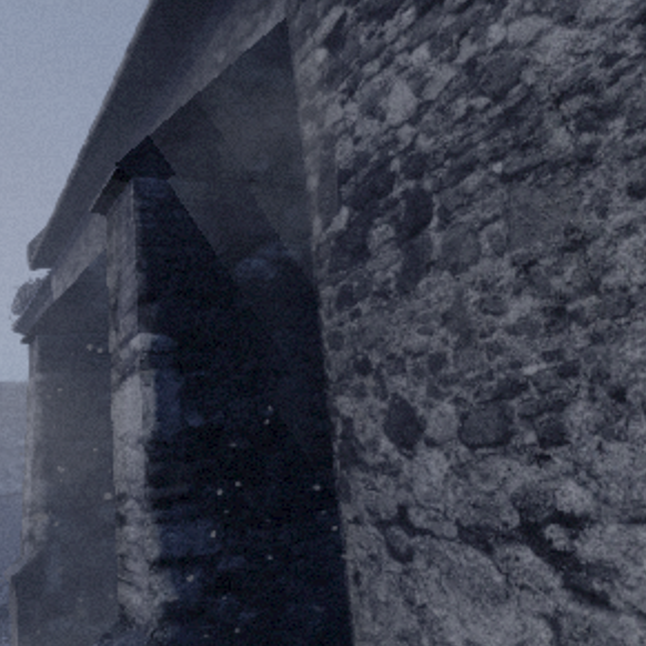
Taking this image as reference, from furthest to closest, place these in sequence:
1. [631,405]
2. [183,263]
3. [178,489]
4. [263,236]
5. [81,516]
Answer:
[81,516], [263,236], [183,263], [178,489], [631,405]

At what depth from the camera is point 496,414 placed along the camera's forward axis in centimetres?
300

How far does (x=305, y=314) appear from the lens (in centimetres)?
417

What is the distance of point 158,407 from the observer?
3.61 metres

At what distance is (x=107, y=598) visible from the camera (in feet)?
24.1

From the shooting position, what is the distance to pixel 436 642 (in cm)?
334

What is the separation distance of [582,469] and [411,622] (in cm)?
130

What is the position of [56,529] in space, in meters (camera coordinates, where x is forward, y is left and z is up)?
(7.20, 2.78, -2.11)

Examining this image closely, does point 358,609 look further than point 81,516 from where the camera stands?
No

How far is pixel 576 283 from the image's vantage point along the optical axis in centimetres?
266

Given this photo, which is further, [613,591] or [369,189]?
[369,189]

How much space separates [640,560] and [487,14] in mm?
2129

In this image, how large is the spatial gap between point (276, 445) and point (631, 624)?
1892mm

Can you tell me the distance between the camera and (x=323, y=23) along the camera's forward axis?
4126 millimetres

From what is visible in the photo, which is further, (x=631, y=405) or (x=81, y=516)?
(x=81, y=516)

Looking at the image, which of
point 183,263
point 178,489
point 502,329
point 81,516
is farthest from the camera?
point 81,516

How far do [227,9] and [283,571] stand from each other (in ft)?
13.4

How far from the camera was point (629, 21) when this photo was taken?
8.04ft

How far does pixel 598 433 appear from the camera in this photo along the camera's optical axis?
2603mm

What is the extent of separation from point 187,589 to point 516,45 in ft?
9.42

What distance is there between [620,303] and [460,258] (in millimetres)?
786

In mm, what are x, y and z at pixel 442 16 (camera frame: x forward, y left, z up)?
(3230, -526, 1402)

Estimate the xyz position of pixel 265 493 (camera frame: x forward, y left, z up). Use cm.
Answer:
(383, 33, -89)
